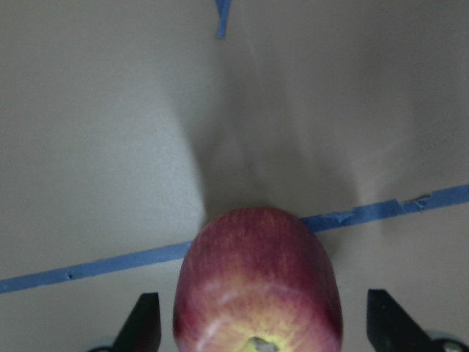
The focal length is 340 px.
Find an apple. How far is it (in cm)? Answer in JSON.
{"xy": [256, 290], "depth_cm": 12.0}
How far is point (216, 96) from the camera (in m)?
0.151
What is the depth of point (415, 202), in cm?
16.3
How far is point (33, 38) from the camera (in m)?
0.149
